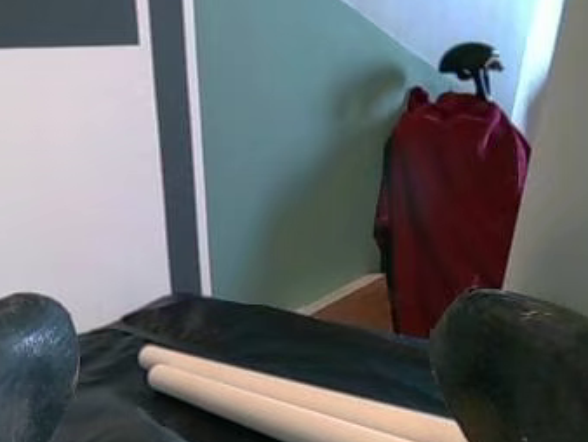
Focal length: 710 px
In this image, the depth of the spot at pixel (355, 350) is roughly 860 mm.
The real-world distance between the spot at pixel (552, 265) and the spot at pixel (581, 56) is approximately 27 mm.
The distance between the camera and the spot at pixel (6, 328) comes out to 78 mm.
A straight line from the spot at pixel (529, 272) to the spot at pixel (355, 350) would be 772 mm long.
In this image, the depth of the spot at pixel (581, 56) is roughly 97 mm.
The picture puts the spot at pixel (552, 265) at a depth of 101 mm.
The distance between the camera and the spot at pixel (529, 272) comes out to 103 mm.
